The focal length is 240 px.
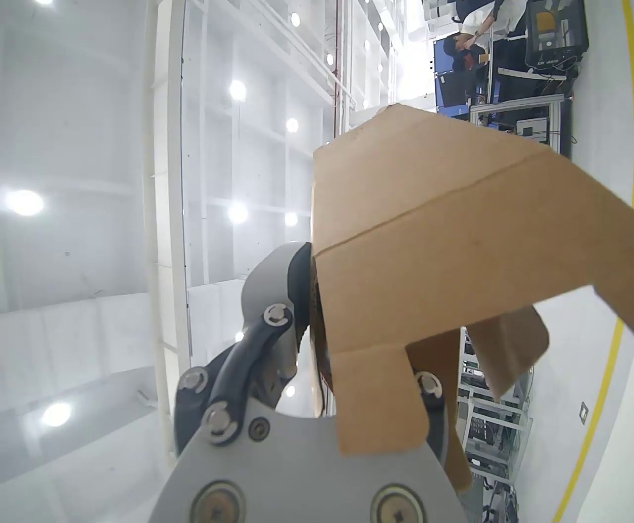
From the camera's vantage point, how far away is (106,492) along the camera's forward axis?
2.99 m

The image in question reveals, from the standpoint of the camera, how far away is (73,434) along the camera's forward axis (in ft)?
9.81

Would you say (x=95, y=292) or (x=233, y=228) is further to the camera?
(x=233, y=228)

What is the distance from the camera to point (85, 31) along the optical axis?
2464 mm

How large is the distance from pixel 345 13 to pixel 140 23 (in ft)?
17.14

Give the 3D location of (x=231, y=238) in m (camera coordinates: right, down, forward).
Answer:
(-1.488, -0.494, 4.571)

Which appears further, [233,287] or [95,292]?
[233,287]

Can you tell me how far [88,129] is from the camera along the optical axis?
275.1 cm

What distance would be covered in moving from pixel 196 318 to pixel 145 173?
2.41 m

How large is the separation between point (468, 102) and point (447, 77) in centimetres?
36.1

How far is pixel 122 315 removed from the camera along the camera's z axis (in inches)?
132.93

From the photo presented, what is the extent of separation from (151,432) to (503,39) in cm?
703.1

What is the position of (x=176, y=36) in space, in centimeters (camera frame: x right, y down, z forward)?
(-172.7, -296.6, 285.0)

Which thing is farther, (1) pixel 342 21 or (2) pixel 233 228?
(1) pixel 342 21

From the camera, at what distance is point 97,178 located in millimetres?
2922

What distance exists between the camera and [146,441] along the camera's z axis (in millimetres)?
3687

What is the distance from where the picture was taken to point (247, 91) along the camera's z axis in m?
4.34
